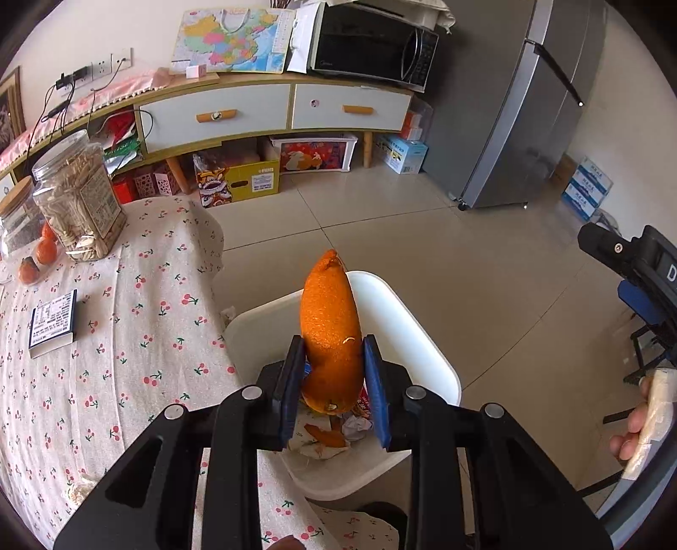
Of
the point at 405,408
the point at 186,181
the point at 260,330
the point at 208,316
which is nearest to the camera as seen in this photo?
the point at 405,408

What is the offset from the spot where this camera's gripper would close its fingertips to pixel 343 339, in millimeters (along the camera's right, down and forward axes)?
(5, -9, -20)

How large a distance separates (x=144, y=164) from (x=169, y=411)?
86.4 centimetres

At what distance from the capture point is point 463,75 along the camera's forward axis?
692 mm

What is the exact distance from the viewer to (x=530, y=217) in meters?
1.167

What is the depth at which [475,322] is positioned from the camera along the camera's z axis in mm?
657

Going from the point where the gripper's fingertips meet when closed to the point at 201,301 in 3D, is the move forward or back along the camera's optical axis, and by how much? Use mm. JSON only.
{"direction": "forward", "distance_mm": 100}

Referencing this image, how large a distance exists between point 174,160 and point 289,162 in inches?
17.00

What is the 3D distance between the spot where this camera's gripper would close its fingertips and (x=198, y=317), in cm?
15.5

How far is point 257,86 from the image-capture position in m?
0.594

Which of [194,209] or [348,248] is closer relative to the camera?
[194,209]

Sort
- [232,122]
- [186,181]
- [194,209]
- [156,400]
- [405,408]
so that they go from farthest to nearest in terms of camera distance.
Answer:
[186,181] → [232,122] → [194,209] → [156,400] → [405,408]

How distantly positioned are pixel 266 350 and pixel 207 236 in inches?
8.45

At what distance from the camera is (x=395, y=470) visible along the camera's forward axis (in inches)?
15.98

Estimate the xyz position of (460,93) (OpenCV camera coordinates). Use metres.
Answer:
(0.511, -0.746, 0.753)

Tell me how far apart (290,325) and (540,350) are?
2.610 ft

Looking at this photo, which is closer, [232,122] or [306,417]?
[306,417]

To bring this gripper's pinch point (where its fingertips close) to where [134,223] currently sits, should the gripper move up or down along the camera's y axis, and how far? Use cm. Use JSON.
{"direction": "up", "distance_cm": 11.0}

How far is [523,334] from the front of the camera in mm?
652

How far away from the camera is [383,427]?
0.067 metres

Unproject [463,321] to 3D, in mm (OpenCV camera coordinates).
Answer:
(359, 116, 654)

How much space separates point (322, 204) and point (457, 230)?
52.2cm

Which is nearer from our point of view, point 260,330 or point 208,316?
point 208,316

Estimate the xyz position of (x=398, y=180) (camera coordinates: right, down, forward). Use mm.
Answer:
(283, -434, 1058)

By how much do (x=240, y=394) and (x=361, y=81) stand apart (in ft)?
3.181

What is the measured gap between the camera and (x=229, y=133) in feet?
2.229

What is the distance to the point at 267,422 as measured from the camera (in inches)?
2.65
